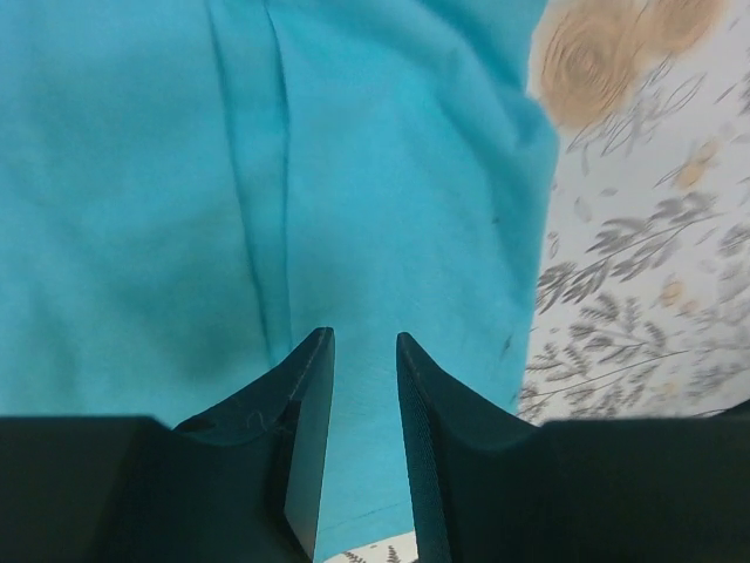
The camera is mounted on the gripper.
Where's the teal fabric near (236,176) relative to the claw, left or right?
Left.

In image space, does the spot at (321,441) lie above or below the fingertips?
Below.

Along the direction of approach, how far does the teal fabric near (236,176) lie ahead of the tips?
4 centimeters.

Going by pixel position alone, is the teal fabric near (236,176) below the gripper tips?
No.

